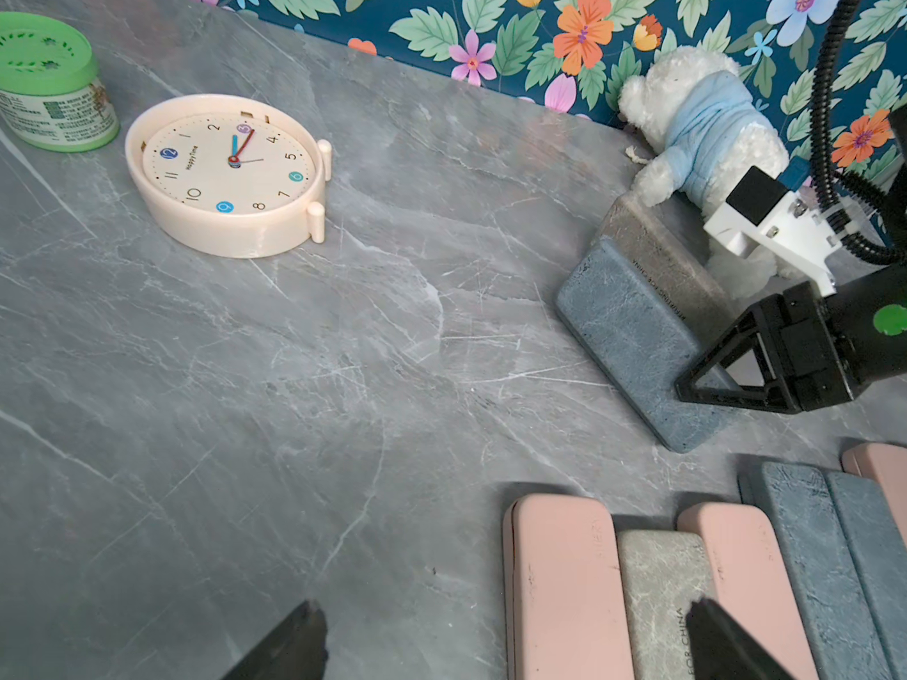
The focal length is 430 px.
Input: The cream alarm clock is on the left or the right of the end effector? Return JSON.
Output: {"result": "left"}
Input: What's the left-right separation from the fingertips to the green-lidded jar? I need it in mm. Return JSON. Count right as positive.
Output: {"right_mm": -318}
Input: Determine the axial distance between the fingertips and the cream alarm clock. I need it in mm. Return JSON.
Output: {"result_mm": 283}
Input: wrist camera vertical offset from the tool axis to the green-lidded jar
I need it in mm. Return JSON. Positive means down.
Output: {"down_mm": -136}
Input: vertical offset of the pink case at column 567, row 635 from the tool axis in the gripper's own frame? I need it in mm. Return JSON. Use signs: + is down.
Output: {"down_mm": 141}
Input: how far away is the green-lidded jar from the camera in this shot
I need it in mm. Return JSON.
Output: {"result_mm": 281}
